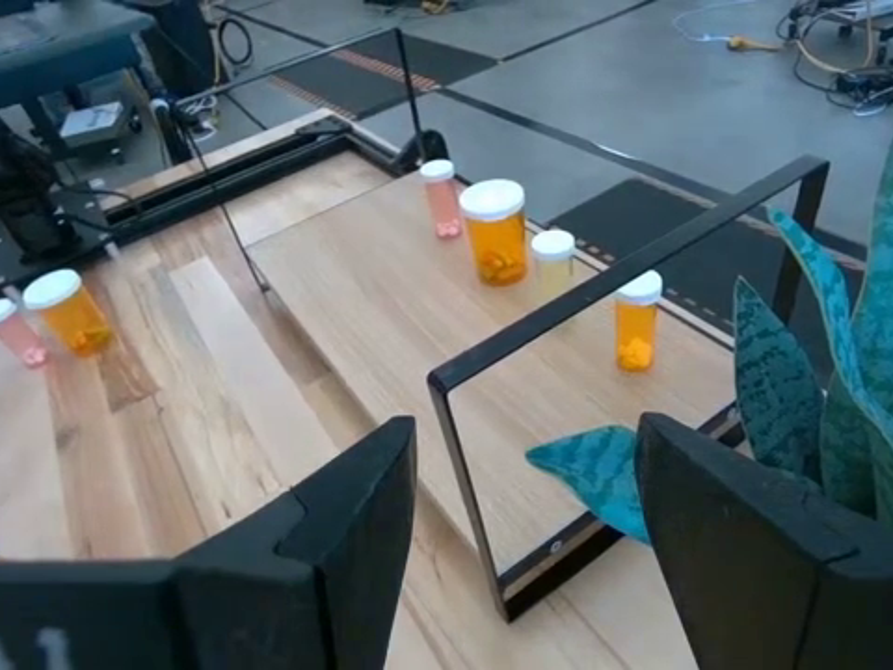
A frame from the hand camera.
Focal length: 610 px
the small orange bottle at pixel (x=58, y=298) distance to camera (m): 0.504
dist the small orange bottle at pixel (x=58, y=298) to the small pinkish bottle at pixel (x=438, y=174) (m): 0.337
the small orange bottle at pixel (x=58, y=298) width estimate (m): 0.042
sensor-to-small pinkish bottle at pixel (x=438, y=174) distance (m): 0.479
